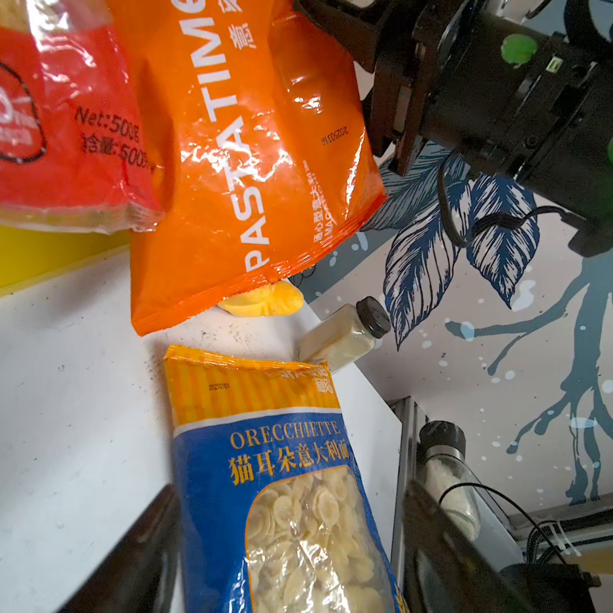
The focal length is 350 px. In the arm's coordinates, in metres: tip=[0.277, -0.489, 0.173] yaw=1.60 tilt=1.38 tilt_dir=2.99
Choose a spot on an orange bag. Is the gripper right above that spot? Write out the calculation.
Orange bag: pixel (266, 177)
Going straight down, the gripper lands at: (70, 599)
Gap right in the image ~ -0.027 m (measured in the arm's xy plane; from this camera angle, the point appears right of the landing spot)
Gap up in the image ~ 0.127 m
Image right, in the arm's axes = (cos(yaw), sin(yaw)) = (cos(1.60), sin(1.60)) = (-0.029, 1.000)
Image up, in the arm's axes = (-sin(yaw), cos(yaw)) = (-1.000, -0.029)
Move = gap right * image right + gap up * image up = -0.027 * (-0.029, 1.000) + 0.127 * (-1.000, -0.029) = (-0.126, -0.031) m
New position = tip + move = (0.277, -0.489) + (-0.126, -0.031) = (0.151, -0.520) m
Distance to move = sqrt((-0.126)**2 + (-0.031)**2) = 0.130 m
Lined up (within 0.02 m)? 0.130 >= 0.02, so no
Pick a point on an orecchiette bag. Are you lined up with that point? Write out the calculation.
Orecchiette bag: pixel (283, 547)
Going straight down, the gripper lands at: (70, 599)
Gap right in the image ~ 0.107 m
Gap up in the image ~ 0.030 m
Image right, in the arm's axes = (cos(yaw), sin(yaw)) = (cos(1.60), sin(1.60)) = (-0.029, 1.000)
Image up, in the arm's axes = (-sin(yaw), cos(yaw)) = (-1.000, -0.029)
Move = gap right * image right + gap up * image up = 0.107 * (-0.029, 1.000) + 0.030 * (-1.000, -0.029) = (-0.033, 0.106) m
New position = tip + move = (0.277, -0.489) + (-0.033, 0.106) = (0.244, -0.383) m
Distance to move = sqrt((-0.033)**2 + 0.106**2) = 0.111 m
Lined up (within 0.02 m)? 0.111 >= 0.02, so no
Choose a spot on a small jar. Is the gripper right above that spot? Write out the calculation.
Small jar: pixel (348, 333)
Going straight down, the gripper lands at: (70, 599)
Gap right in the image ~ 0.158 m
Gap up in the image ~ 0.210 m
Image right, in the arm's axes = (cos(yaw), sin(yaw)) = (cos(1.60), sin(1.60)) = (-0.029, 1.000)
Image up, in the arm's axes = (-sin(yaw), cos(yaw)) = (-1.000, -0.029)
Move = gap right * image right + gap up * image up = 0.158 * (-0.029, 1.000) + 0.210 * (-1.000, -0.029) = (-0.215, 0.152) m
New position = tip + move = (0.277, -0.489) + (-0.215, 0.152) = (0.062, -0.337) m
Distance to move = sqrt((-0.215)**2 + 0.152**2) = 0.263 m
Lined up (within 0.02 m)? 0.263 >= 0.02, so no
